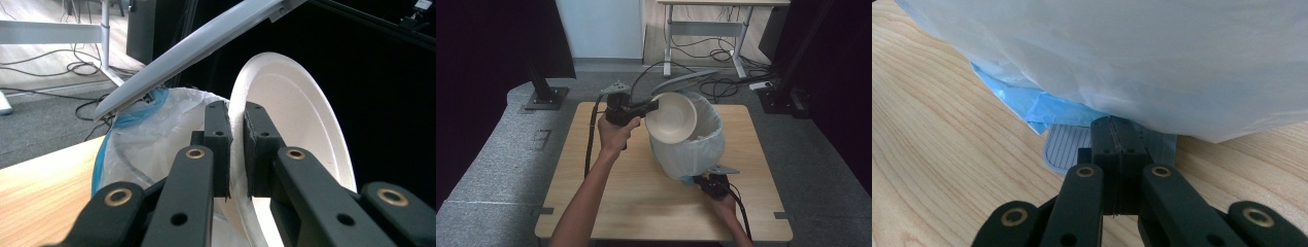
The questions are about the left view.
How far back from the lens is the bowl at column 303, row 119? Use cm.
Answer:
21.2 centimetres
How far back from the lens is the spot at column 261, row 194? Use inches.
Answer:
3.5 inches
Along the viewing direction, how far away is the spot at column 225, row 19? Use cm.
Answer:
10.9 centimetres
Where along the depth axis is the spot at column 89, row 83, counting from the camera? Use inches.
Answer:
68.8 inches
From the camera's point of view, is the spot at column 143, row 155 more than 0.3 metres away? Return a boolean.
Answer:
false
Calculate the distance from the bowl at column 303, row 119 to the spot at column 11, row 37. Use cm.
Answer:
190.8 centimetres
